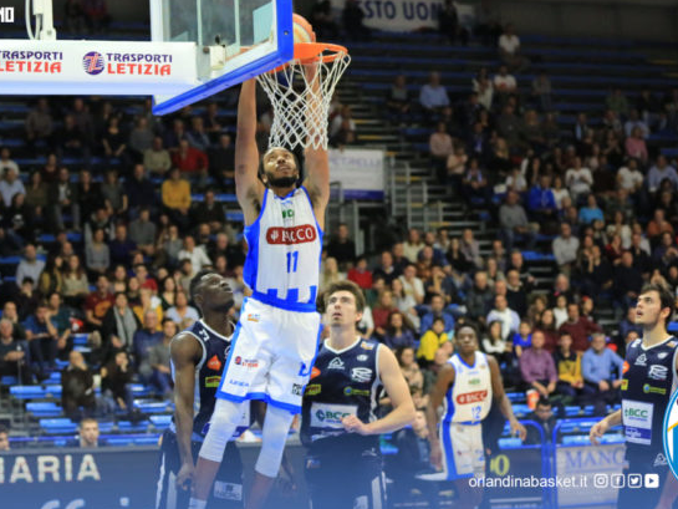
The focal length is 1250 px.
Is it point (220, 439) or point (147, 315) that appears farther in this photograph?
point (147, 315)

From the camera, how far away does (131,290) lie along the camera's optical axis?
1595 centimetres

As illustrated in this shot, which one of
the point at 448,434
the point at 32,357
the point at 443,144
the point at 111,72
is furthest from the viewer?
the point at 443,144

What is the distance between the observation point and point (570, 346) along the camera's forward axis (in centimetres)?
1665

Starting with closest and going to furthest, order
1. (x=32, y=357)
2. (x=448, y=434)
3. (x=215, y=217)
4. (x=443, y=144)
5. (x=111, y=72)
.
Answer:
1. (x=111, y=72)
2. (x=448, y=434)
3. (x=32, y=357)
4. (x=215, y=217)
5. (x=443, y=144)

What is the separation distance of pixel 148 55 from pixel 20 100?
48.6 ft

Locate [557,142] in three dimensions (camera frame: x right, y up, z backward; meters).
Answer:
(4.17, 2.13, -23.97)

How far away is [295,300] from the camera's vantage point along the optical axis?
7715 mm

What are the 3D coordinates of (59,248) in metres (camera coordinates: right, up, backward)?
(-3.75, 0.08, -16.68)

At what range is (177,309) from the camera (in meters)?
15.4

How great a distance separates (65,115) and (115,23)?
4.95 meters

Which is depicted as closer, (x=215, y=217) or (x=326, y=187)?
(x=326, y=187)

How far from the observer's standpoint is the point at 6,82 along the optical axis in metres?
7.11

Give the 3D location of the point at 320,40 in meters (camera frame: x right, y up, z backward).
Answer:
(-0.36, 4.11, -24.02)

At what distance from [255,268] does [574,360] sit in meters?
9.15

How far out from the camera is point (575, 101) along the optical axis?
26.8 meters

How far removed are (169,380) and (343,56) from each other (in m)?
6.67

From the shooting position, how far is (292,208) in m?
7.77

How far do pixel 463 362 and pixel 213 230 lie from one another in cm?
731

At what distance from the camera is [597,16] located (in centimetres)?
2960

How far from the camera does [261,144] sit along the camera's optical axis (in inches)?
779

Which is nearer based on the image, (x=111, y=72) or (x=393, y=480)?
(x=111, y=72)

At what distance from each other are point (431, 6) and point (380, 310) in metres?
12.6
